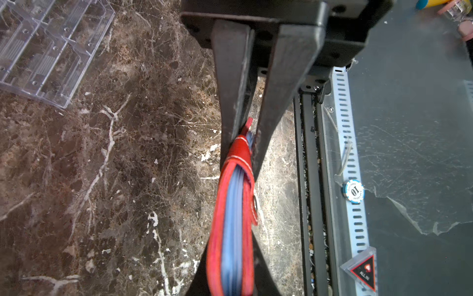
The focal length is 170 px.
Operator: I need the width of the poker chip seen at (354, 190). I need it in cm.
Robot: 4.4 cm
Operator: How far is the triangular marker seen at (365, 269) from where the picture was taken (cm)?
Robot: 27.9 cm
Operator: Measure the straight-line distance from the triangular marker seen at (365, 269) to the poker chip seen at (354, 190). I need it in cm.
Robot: 12.0 cm
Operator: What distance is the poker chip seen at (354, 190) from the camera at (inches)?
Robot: 12.2 in
